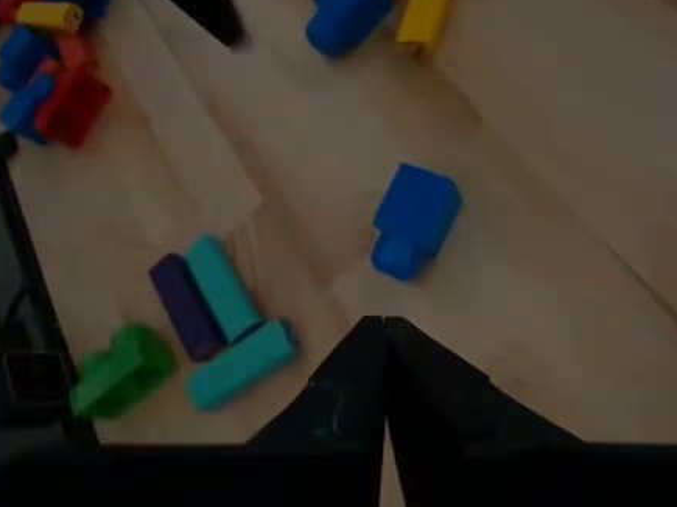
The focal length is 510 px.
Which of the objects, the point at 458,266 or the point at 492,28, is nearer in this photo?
the point at 458,266

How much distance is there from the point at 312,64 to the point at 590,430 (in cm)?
28.5

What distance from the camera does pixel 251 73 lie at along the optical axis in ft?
1.247

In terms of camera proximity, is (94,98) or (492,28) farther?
(94,98)

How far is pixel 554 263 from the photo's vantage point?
0.263 metres

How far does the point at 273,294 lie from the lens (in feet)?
1.067

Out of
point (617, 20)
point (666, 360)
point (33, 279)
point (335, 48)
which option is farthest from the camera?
point (33, 279)

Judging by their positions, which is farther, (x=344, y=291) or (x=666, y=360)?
(x=344, y=291)

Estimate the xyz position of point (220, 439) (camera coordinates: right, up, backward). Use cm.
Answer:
(-7.4, -11.6, -31.5)

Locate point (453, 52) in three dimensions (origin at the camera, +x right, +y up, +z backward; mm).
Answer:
(72, 127, -316)

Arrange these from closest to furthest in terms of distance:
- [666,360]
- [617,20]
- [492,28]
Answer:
[666,360], [617,20], [492,28]

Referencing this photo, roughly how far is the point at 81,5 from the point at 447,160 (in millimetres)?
382

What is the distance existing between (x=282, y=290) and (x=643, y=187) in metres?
0.210

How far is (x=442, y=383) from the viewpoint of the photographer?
73 millimetres

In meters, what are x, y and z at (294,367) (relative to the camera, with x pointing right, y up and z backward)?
(-0.027, -0.069, -0.307)

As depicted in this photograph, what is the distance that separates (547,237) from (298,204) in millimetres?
155

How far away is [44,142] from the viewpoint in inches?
17.96

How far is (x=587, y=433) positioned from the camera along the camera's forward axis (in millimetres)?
238

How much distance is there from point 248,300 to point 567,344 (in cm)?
18.4

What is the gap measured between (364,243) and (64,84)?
303 mm

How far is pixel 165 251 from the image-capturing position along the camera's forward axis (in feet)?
1.217

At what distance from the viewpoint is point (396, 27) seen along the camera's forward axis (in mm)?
338

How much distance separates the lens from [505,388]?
0.258 metres
